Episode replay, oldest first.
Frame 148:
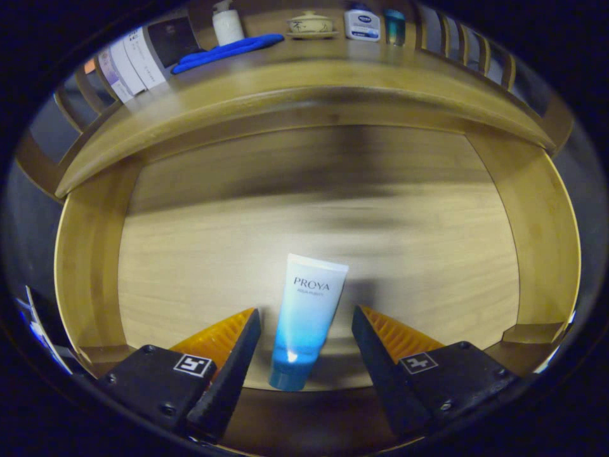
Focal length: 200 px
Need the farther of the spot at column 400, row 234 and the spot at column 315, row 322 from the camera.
spot at column 400, row 234
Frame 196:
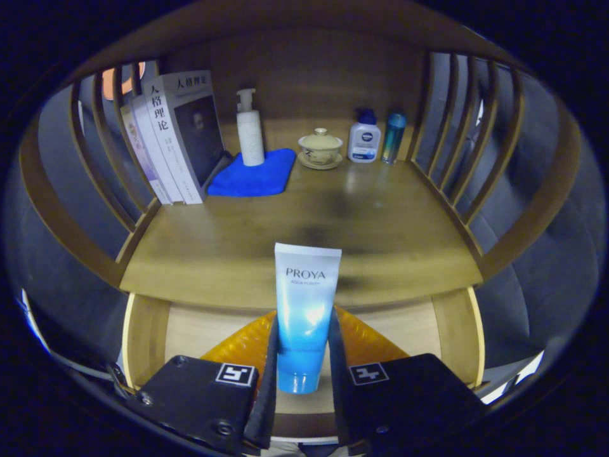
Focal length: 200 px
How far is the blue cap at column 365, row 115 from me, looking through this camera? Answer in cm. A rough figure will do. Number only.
31
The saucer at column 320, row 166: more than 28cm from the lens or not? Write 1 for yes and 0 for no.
1
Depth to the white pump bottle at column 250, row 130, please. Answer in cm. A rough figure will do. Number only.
31
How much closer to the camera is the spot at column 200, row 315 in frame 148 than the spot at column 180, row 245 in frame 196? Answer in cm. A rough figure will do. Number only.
11
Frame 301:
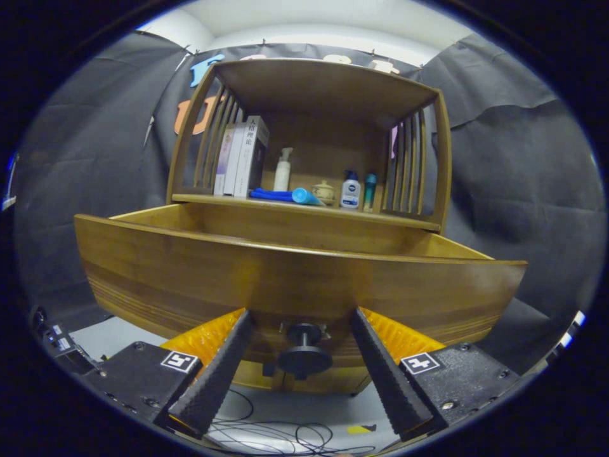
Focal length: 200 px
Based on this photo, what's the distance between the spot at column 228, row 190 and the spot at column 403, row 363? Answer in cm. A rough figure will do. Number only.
53
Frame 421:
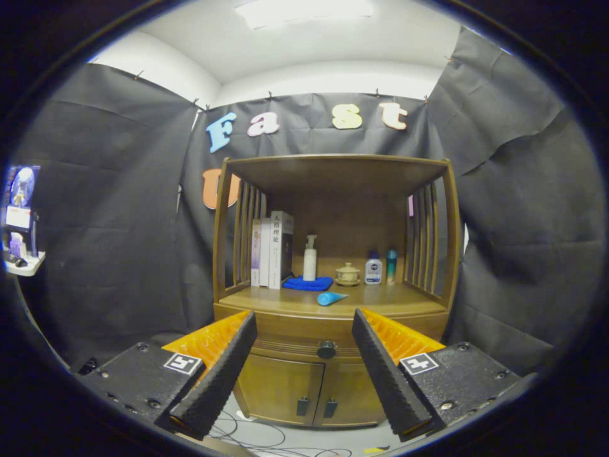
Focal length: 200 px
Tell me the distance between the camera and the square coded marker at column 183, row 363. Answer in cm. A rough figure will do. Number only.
6
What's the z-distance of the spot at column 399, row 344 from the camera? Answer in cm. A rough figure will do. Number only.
9
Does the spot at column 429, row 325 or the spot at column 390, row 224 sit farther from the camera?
spot at column 390, row 224
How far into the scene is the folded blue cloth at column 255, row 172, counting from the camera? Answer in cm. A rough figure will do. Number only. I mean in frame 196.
34
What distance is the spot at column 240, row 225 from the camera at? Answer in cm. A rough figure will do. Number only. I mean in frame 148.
16
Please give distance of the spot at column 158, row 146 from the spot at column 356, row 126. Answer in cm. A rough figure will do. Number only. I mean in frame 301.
88
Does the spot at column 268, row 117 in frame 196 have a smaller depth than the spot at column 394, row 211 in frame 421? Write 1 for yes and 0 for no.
1
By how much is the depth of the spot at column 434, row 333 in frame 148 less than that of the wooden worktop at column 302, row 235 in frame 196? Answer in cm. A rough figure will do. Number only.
14
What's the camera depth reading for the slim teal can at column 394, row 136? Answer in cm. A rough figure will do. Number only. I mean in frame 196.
34
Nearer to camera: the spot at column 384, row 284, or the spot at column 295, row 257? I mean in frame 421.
spot at column 384, row 284
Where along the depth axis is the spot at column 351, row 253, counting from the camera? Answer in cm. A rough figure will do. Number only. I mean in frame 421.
70
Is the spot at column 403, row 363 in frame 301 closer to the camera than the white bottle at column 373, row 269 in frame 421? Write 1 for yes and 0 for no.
1
